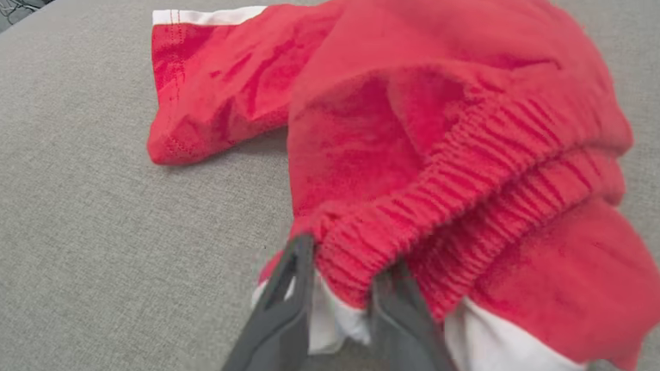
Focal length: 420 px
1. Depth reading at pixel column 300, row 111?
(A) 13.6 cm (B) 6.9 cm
A
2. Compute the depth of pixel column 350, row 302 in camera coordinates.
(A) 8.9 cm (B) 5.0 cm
A
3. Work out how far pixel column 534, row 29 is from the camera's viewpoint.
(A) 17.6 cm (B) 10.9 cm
B
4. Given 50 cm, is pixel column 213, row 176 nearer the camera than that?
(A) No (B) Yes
B
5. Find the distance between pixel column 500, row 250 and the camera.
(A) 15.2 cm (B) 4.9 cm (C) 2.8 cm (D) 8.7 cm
D
